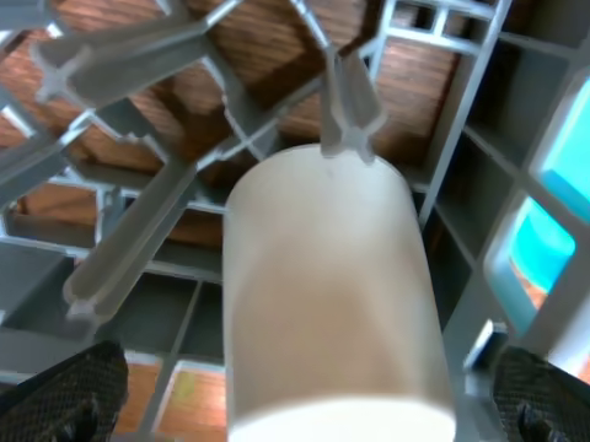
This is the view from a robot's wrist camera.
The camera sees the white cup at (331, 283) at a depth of 0.10 m.
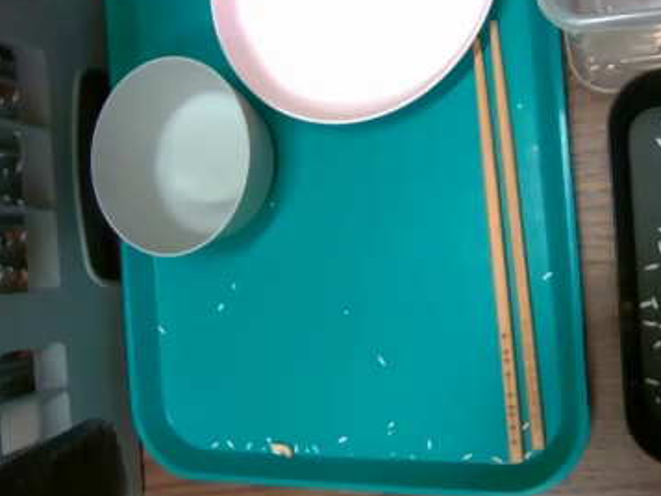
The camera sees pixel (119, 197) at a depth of 0.40 m.
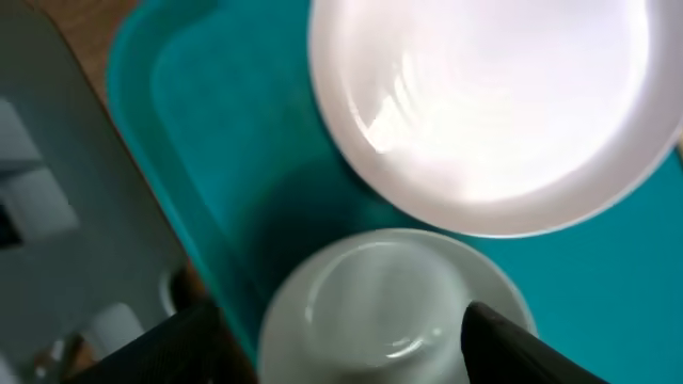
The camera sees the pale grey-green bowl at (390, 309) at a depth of 0.20 m.
